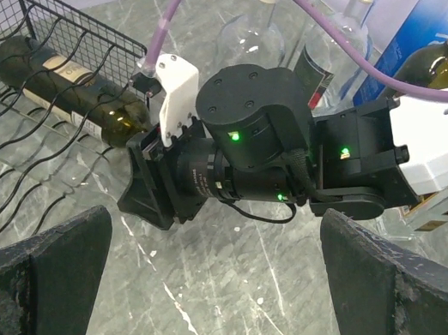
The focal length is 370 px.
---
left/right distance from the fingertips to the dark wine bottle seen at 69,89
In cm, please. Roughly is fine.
20 left
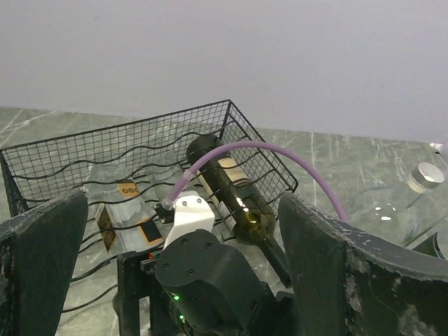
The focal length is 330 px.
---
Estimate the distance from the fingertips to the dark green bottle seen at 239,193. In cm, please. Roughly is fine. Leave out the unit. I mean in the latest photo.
39
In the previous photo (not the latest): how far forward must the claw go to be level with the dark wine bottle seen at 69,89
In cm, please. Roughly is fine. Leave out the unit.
28
